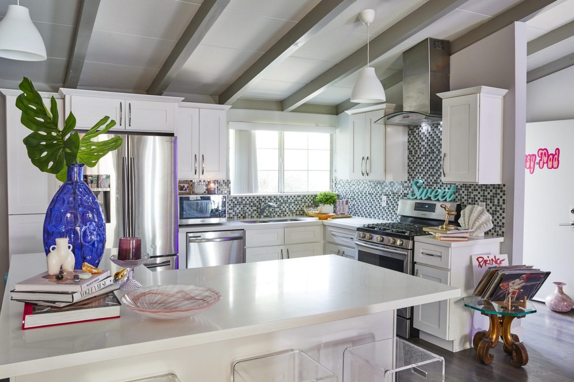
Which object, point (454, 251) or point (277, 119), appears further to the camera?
point (277, 119)

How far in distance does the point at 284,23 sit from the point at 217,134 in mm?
1612

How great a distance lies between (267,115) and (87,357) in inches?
186

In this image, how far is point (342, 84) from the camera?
5.35 meters

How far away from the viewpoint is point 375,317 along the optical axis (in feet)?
6.91

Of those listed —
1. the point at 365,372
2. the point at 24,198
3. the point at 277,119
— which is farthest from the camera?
the point at 277,119

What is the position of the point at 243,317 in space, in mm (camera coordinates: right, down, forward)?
(-157, 454, 1591)

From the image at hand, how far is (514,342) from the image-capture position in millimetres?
3514

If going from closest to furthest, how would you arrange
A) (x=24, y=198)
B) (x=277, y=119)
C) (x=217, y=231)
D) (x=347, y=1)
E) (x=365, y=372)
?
(x=365, y=372), (x=347, y=1), (x=24, y=198), (x=217, y=231), (x=277, y=119)

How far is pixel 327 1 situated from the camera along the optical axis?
3.36 metres

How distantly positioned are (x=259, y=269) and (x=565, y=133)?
4191 millimetres

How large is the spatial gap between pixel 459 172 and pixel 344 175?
6.21 ft

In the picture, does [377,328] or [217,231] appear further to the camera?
[217,231]

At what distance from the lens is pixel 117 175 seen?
411 cm

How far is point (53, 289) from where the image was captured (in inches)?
57.0

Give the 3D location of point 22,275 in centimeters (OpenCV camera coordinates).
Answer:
(-133, 42, 221)

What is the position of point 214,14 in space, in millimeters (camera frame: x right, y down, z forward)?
(-532, -1288, 3214)

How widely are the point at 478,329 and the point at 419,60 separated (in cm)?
255

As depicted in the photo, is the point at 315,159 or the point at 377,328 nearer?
the point at 377,328

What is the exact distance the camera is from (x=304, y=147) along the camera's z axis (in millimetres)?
6096

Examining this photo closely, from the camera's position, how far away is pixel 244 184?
5631 millimetres

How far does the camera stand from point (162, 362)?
1583mm

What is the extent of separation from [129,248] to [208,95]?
145 inches
